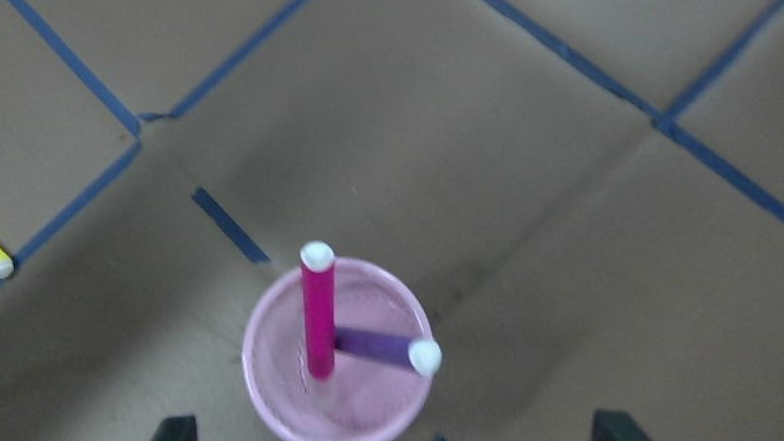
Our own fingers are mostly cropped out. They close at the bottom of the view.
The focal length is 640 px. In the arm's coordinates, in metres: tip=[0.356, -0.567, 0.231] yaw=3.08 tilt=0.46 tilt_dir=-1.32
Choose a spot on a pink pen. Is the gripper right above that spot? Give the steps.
Pink pen: pixel (317, 257)
Where the gripper would land: (427, 424)
Offset right in the image ≈ -0.039 m
Offset up in the image ≈ 0.072 m
Image right, in the arm's axes = (cos(yaw), sin(yaw)) = (cos(3.08), sin(3.08)) = (-0.998, 0.062)
Image up, in the arm's axes = (-sin(yaw), cos(yaw)) = (-0.062, -0.998)
Move = offset right × image right + offset up × image up = -0.039 × (-0.998, 0.062) + 0.072 × (-0.062, -0.998) = (0.034, -0.074) m
New position = tip + move = (0.356, -0.567) + (0.034, -0.074) = (0.390, -0.641) m
Distance to move = √(0.034² + (-0.074)²) = 0.081 m
Lined up (within 0.02 m)? 0.081 ≥ 0.02, so no
